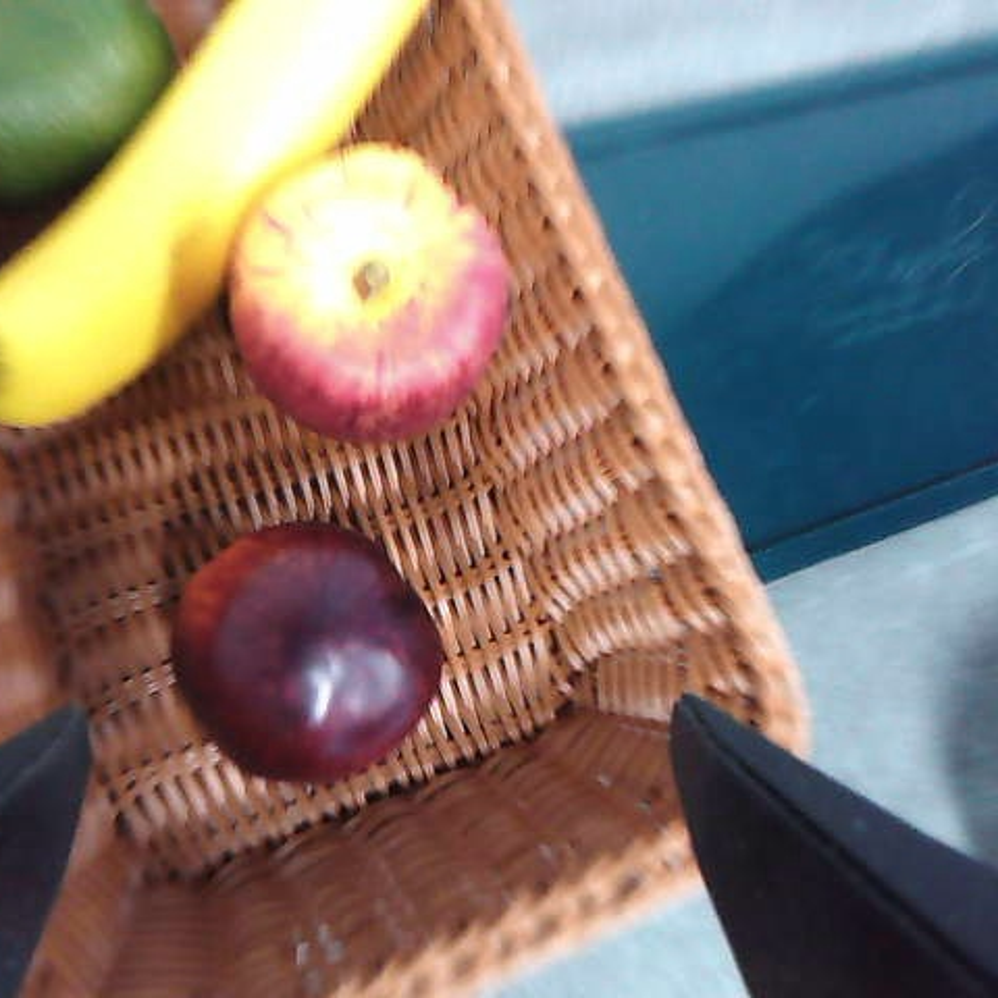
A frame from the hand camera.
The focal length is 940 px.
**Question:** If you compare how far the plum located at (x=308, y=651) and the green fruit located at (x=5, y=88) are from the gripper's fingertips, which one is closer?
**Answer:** the plum

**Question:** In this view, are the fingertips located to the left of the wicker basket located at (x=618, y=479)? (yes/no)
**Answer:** yes

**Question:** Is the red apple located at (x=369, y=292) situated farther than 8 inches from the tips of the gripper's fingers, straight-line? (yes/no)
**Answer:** no

